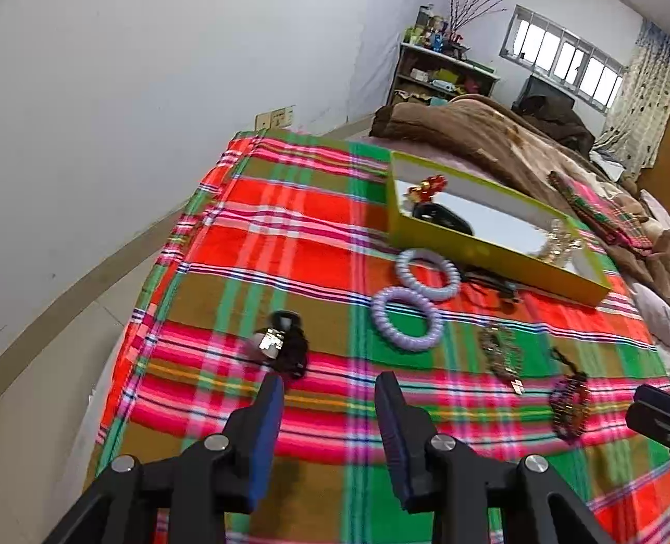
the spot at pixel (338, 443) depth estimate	146 millimetres
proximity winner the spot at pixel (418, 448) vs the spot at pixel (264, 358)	the spot at pixel (418, 448)
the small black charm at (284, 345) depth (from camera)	170 millimetres
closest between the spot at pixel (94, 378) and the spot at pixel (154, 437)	the spot at pixel (154, 437)
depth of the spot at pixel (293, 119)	1280 millimetres
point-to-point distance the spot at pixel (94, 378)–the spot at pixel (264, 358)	701 millimetres
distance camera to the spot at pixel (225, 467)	67 millimetres
